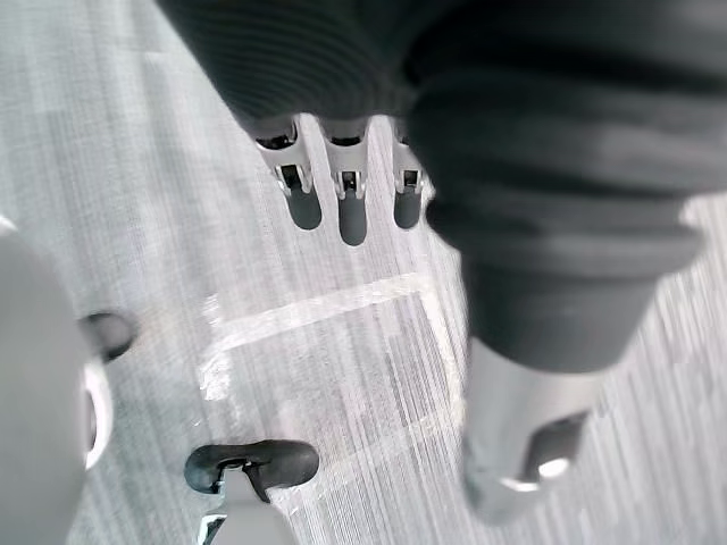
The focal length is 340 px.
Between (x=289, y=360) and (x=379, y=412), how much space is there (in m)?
0.192

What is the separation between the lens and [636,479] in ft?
3.054

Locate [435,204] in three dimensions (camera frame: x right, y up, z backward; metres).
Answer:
(0.012, 0.015, -0.064)

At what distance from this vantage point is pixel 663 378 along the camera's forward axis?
1052mm

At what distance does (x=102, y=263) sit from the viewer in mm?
471

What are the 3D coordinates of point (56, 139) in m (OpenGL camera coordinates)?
(-0.431, 0.196, -0.465)

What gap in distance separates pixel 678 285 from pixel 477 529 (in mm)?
1065

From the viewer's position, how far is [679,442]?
105.8 centimetres

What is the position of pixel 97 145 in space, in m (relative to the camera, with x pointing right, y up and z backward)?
(-0.388, 0.193, -0.484)

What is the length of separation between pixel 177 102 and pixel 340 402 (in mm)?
544

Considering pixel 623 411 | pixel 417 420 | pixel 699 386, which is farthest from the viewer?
pixel 699 386

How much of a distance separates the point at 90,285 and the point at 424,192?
1.558 ft

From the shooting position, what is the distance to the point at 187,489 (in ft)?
1.587

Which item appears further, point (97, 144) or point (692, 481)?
point (692, 481)

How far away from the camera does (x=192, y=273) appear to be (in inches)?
20.22

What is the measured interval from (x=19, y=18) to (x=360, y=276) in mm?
608

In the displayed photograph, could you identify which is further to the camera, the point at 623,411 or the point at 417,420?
the point at 623,411

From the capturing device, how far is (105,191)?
18.98 inches

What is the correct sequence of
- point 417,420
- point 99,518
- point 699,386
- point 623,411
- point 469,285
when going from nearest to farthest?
point 469,285
point 99,518
point 417,420
point 623,411
point 699,386

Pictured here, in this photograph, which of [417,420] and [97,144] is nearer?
[97,144]

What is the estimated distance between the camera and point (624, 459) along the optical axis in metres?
0.915

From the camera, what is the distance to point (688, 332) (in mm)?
1157

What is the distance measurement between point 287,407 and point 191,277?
249 millimetres
